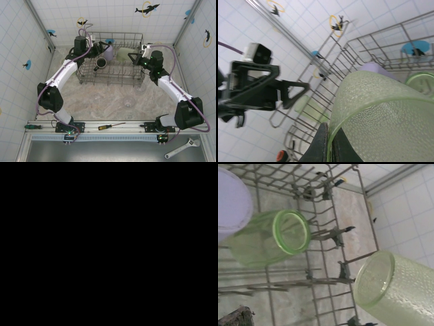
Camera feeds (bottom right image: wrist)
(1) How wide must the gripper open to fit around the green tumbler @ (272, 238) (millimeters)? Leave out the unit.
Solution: 71
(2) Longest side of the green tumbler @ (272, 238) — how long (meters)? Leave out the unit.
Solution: 0.118
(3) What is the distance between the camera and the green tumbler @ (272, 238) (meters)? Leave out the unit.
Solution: 0.277
